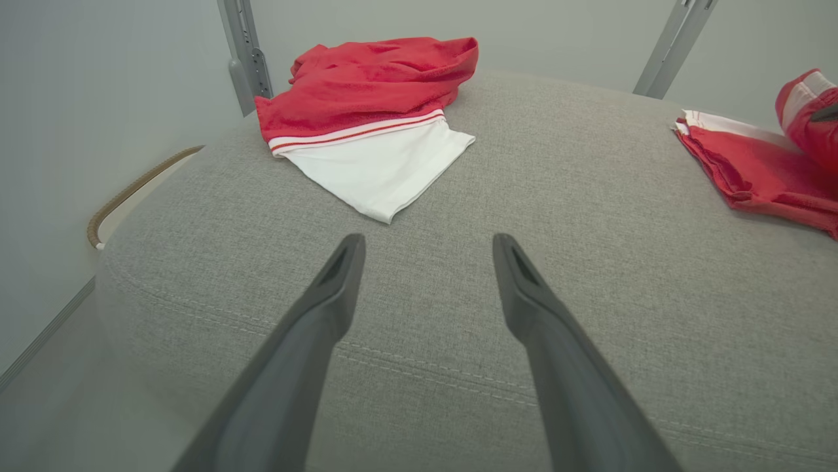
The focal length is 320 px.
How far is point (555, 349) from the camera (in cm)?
6.7
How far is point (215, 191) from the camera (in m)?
0.25
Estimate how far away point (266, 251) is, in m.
0.22
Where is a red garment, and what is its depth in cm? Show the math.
Location: (362, 82)
Endpoints: (256, 107), (476, 64)
Apparent span = √((476 - 256)² + (107 - 64)²) = 224 px
Physical span ≈ 22.4 cm
Distance from the camera = focal length × physical span / apparent span = 320 × 22.4 / 224 = 32.0 cm
